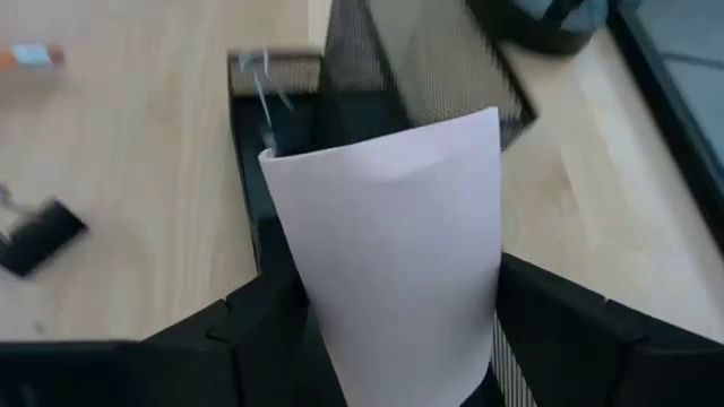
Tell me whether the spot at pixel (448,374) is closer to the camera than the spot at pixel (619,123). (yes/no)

yes

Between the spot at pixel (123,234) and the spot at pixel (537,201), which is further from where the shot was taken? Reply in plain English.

The spot at pixel (537,201) is further.

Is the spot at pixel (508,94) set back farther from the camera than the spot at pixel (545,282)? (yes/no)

yes

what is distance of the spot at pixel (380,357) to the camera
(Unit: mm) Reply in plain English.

I'd say 94mm.

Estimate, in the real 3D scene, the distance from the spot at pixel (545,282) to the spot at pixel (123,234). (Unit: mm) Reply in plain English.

Close to 184mm.

